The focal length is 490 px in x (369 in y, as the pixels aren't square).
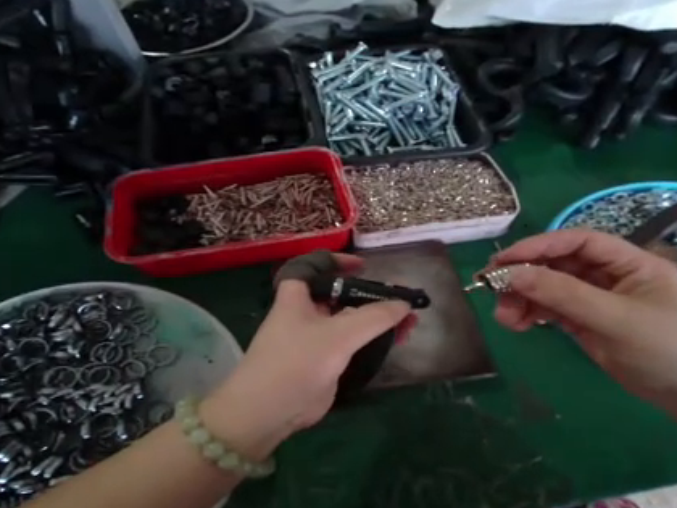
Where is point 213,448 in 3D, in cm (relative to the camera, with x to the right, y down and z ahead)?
(-5.7, 11.6, 22.6)

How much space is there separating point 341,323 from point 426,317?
0.149m

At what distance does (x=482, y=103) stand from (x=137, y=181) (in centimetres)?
35.8

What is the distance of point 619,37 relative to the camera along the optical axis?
1.561 ft

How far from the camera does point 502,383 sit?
1.234 feet

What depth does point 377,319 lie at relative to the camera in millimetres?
267

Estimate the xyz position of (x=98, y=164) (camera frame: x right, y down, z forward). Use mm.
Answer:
(-236, -116, 473)

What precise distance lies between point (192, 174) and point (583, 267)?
32.6 cm

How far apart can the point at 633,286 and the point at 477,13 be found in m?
0.419

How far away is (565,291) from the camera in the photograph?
0.225 meters

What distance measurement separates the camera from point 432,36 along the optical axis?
23.06 inches

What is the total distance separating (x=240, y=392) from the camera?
24.2 centimetres

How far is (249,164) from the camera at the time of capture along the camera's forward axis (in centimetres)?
43.5

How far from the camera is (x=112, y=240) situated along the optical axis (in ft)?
1.260

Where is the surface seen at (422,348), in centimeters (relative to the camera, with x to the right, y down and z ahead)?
(6.4, 9.7, 38.7)

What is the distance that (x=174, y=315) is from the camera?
407 millimetres
